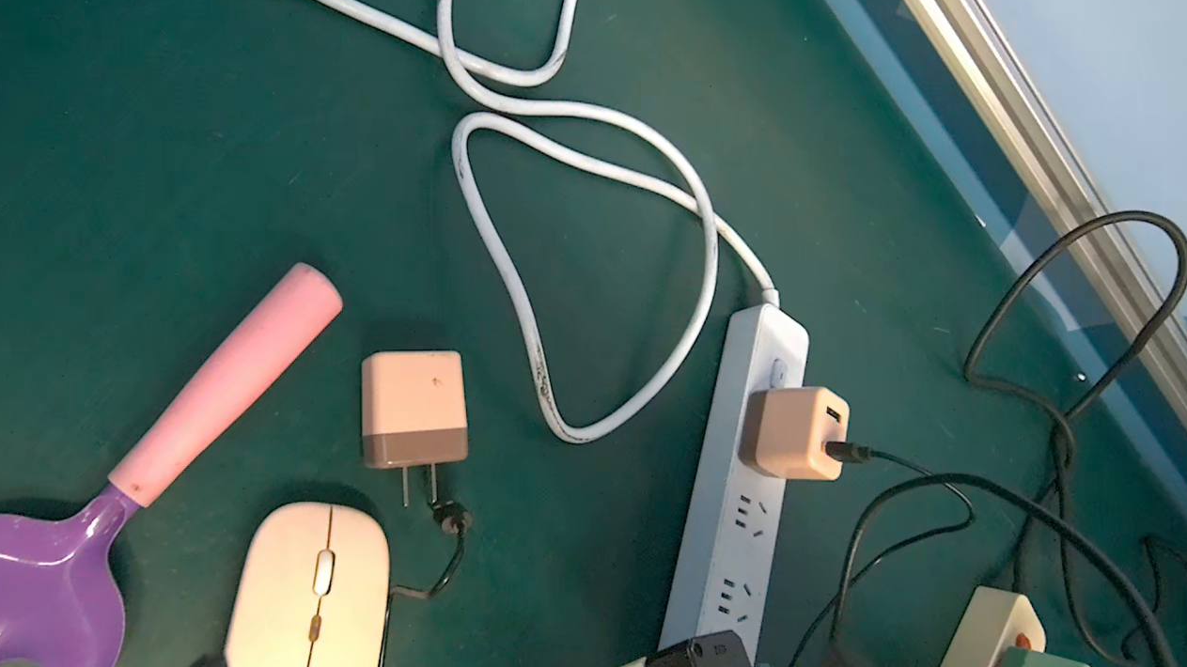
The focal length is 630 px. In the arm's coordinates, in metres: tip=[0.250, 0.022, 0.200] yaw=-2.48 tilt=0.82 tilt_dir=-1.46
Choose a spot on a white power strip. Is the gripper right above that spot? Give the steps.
White power strip: at (720, 568)
Spot straight below the gripper: (306, 533)
Error right in the picture ≈ 0.202 m
Error up in the picture ≈ -0.028 m
Picture right, in the arm's axes = (cos(yaw), sin(yaw)) = (cos(-2.48), sin(-2.48)) = (-0.789, -0.614)
Picture up, in the arm's axes = (-sin(yaw), cos(yaw)) = (0.614, -0.789)
Move = error right * picture right + error up * picture up = 0.202 * (-0.789, -0.614) + (-0.028) * (0.614, -0.789) = (-0.177, -0.102) m
Goal = tip + move = (0.250, 0.022) + (-0.177, -0.102) = (0.073, -0.080) m
Length of the move = sqrt((-0.177)^2 + (-0.102)^2) = 0.204 m
Lined up (within 0.02 m)? 0.204 >= 0.02, so no
